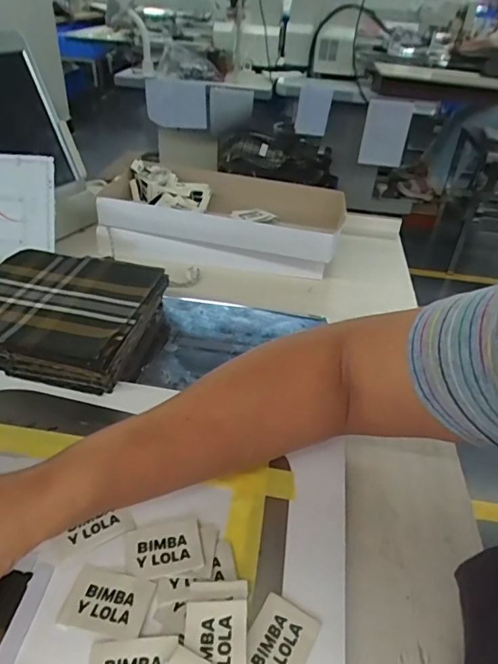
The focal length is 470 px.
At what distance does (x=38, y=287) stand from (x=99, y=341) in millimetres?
117

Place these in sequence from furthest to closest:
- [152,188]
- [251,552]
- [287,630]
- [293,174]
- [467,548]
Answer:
[293,174] → [152,188] → [467,548] → [251,552] → [287,630]

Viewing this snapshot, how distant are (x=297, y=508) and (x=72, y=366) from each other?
214mm

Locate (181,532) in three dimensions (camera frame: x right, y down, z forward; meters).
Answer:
(-0.045, 0.133, 0.315)

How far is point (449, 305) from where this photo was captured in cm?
29.6

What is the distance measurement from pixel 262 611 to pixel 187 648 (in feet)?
0.16

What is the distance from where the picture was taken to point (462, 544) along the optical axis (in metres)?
0.35

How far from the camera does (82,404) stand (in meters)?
0.41

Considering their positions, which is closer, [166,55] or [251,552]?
[251,552]

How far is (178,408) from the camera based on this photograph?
304 millimetres

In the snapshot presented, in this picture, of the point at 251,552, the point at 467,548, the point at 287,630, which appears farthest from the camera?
the point at 467,548

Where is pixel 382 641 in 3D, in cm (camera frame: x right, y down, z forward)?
(8.2, 18.9, 29.0)

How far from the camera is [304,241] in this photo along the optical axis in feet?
1.88

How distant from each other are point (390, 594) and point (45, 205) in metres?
0.53

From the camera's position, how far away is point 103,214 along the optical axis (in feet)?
2.01

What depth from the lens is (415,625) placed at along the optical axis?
300mm

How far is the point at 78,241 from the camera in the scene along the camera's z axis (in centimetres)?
67.9

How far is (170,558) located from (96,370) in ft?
0.53

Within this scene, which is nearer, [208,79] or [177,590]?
[177,590]

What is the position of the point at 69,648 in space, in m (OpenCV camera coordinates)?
(-0.099, 0.174, 0.261)

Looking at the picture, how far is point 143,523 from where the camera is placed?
1.051 feet

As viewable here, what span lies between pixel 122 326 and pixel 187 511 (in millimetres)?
177

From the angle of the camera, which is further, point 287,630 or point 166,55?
point 166,55
